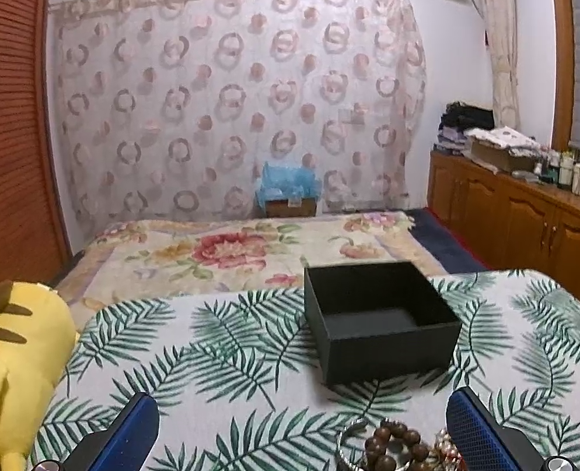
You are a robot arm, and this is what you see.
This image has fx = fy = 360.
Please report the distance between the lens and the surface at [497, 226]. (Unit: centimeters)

About 166 cm

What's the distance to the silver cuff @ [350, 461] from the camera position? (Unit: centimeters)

About 22 cm

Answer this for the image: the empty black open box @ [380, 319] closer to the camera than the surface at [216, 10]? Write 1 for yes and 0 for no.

1

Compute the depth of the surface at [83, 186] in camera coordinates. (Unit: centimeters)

About 201 cm

